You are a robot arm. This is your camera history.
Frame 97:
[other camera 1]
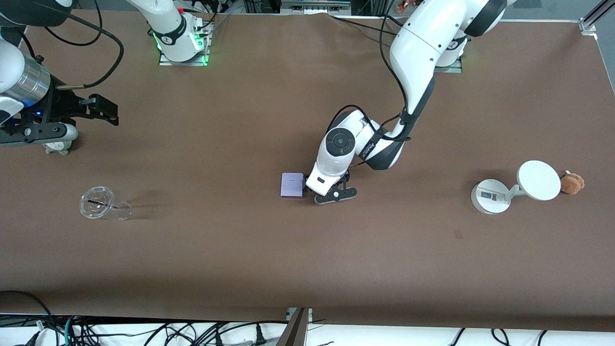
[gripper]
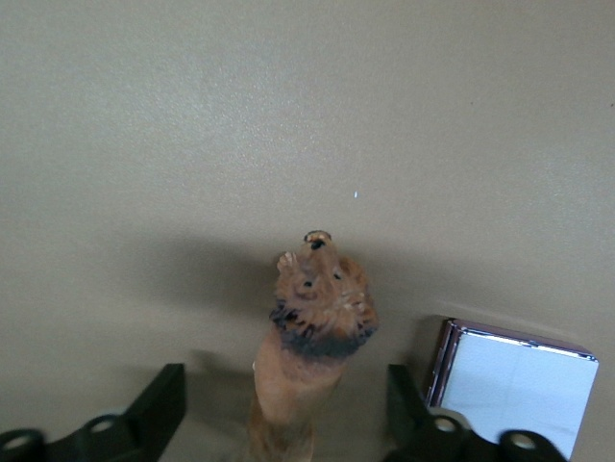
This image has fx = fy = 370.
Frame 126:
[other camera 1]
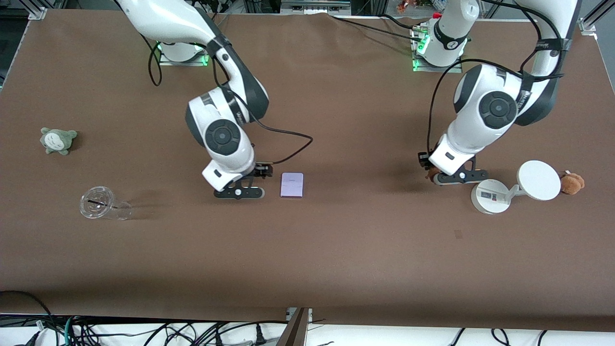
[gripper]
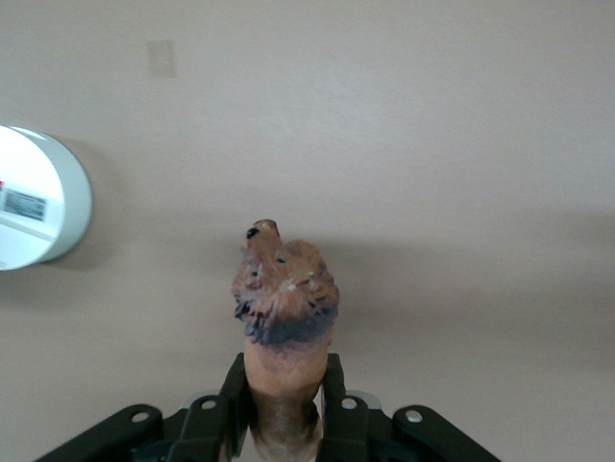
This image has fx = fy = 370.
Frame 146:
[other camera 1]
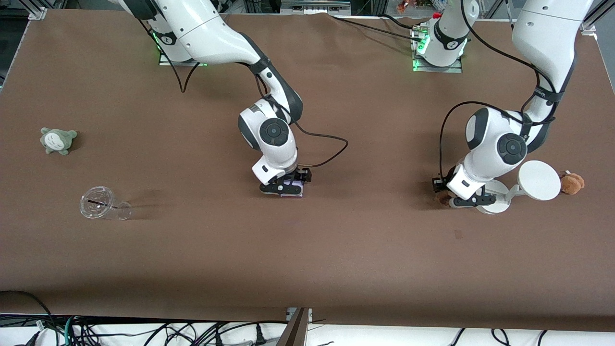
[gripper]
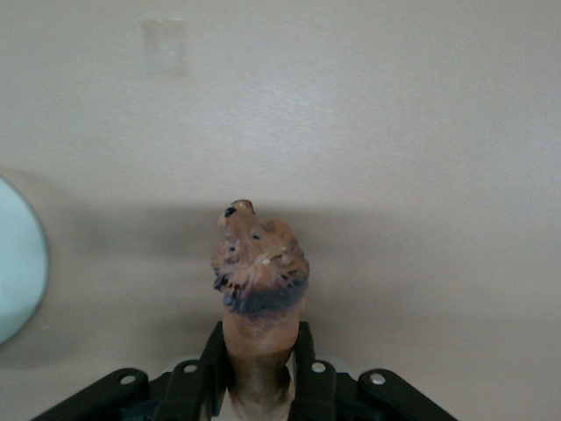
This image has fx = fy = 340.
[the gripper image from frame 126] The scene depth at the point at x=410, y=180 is 12.5 inches.
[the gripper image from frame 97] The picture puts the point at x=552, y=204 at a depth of 6.9 inches.
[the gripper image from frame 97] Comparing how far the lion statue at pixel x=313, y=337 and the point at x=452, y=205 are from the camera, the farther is the point at x=452, y=205.
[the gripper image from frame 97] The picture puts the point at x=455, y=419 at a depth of 4.3 inches.
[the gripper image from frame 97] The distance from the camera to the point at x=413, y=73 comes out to 6.5 inches.
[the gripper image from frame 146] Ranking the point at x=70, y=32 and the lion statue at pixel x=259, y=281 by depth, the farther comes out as the point at x=70, y=32.
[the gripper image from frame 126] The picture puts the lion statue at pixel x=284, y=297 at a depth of 3.9 inches.
